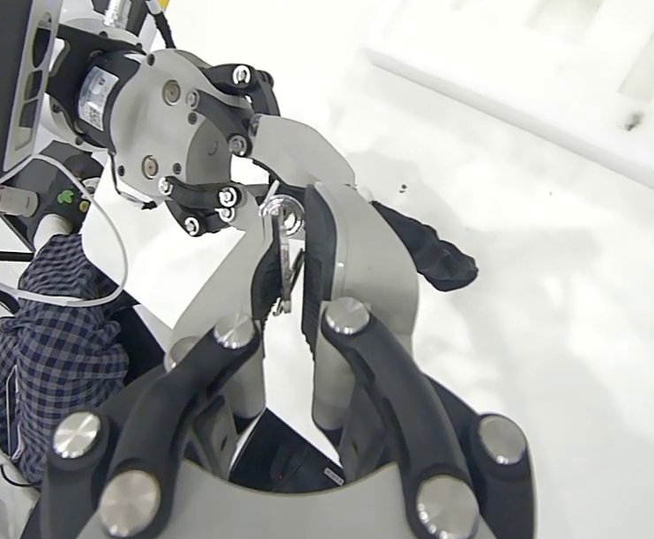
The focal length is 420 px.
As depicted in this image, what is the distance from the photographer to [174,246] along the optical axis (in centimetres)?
57.4

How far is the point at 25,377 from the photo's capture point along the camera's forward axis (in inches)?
22.03

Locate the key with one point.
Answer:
(283, 244)

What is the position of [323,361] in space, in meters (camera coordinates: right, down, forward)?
(-0.001, 0.019, 0.088)

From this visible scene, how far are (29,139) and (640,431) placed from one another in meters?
0.46

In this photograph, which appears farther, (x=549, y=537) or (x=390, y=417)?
(x=549, y=537)

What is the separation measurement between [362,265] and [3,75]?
4.85 inches

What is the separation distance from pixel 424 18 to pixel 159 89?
315mm

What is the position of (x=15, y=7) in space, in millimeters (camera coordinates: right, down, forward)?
(-92, -76, 106)

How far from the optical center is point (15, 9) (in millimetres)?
106

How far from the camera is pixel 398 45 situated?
1.307ft

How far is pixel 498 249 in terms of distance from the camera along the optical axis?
401 millimetres

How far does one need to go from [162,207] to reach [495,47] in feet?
1.53

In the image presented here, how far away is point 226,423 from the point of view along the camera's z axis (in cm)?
8.4

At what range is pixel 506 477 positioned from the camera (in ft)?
0.23

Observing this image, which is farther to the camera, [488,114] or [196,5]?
[196,5]

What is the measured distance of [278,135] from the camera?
174mm

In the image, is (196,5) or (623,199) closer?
(623,199)
